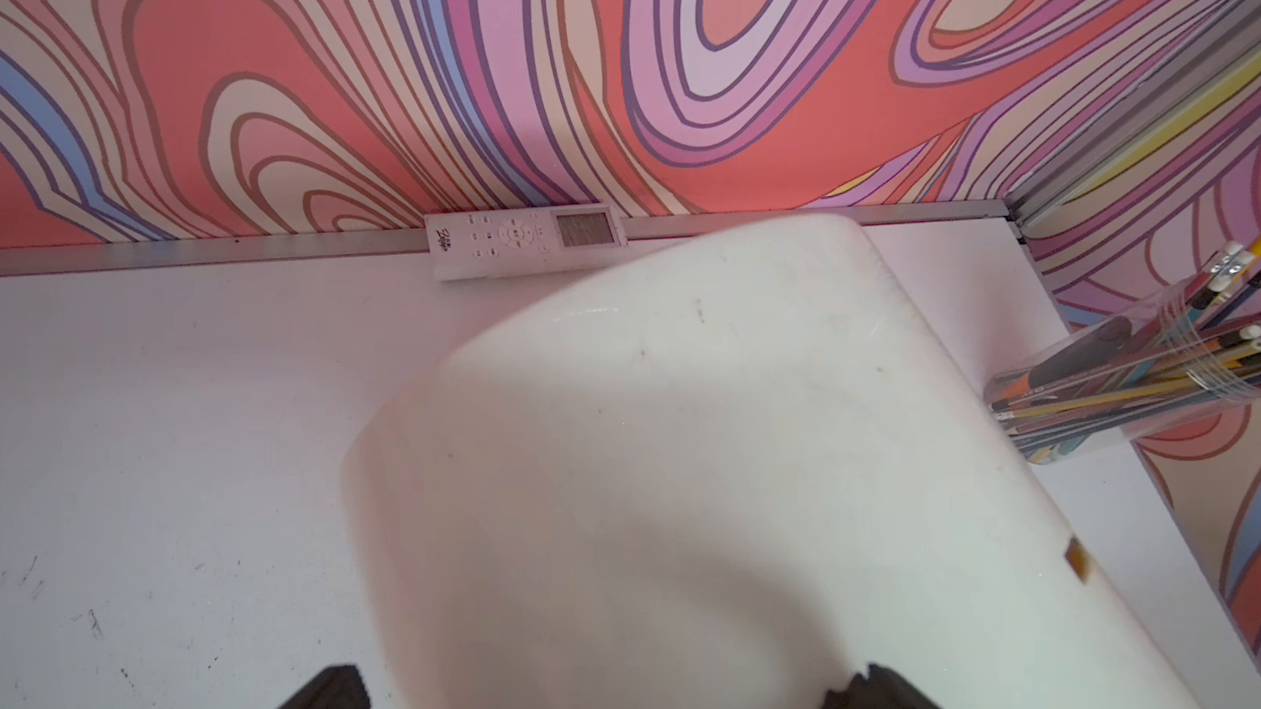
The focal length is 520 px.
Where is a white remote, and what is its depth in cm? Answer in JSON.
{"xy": [498, 243], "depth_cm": 39.4}
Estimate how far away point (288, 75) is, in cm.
30.4
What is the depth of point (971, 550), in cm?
11.3
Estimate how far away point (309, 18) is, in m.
0.282
